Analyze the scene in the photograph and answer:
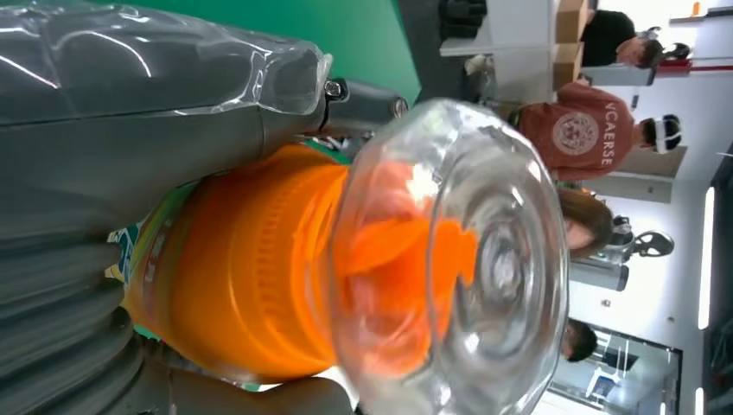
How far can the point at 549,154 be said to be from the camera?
230.7 centimetres

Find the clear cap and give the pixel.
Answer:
(449, 258)
